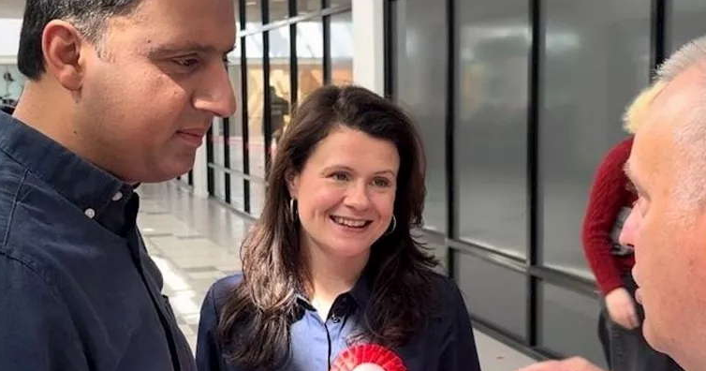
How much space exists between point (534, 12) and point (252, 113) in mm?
6604

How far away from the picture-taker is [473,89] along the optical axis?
5.64 meters

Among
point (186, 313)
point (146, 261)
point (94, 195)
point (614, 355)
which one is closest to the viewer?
point (94, 195)

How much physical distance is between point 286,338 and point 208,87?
74 centimetres

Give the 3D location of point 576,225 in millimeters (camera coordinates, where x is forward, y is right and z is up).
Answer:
(4638, 1165, -208)

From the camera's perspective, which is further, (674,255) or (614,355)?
(614,355)

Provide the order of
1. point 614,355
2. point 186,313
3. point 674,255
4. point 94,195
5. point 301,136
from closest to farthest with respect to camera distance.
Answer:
point 674,255 < point 94,195 < point 301,136 < point 614,355 < point 186,313

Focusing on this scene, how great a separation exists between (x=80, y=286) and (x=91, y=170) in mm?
142

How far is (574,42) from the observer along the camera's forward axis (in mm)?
4604

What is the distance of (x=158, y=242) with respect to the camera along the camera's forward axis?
8.95 meters

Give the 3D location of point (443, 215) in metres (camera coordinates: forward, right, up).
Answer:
(6.12, 0.62, -0.20)

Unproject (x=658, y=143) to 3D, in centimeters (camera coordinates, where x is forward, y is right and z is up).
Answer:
(84, 29, 4)

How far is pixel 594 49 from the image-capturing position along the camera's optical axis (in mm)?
4465

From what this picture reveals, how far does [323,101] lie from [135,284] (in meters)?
0.82

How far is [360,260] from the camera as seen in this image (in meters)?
1.77

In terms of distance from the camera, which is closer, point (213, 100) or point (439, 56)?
point (213, 100)

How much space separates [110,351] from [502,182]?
15.0 ft

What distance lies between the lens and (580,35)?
455cm

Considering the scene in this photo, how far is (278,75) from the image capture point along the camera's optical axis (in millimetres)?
10004

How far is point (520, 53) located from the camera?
5.09m

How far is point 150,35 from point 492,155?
4614 millimetres

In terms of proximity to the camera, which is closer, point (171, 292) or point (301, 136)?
point (301, 136)

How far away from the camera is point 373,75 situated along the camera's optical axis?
22.1 feet
